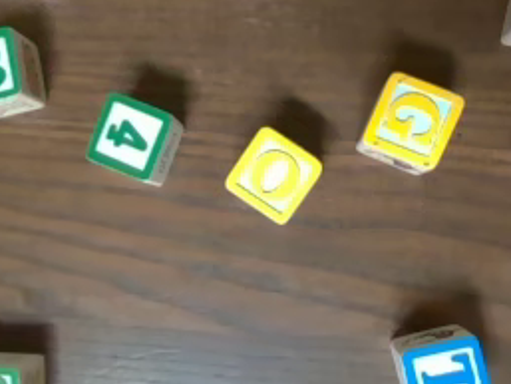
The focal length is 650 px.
- Would panning the wrist camera slightly right bring the blue-lettered cube located at x=440, y=359 nearer the image centre?
- yes
- Does nudging the yellow cube located at x=275, y=172 toward the right edge of the picture mean closing in on the blue-lettered cube located at x=440, y=359 sideways?
- yes
- If you crop this photo a little at a time from the top edge, which of the blue-lettered cube located at x=440, y=359 or the yellow cube located at x=275, y=172 gets cut off first?
- the yellow cube
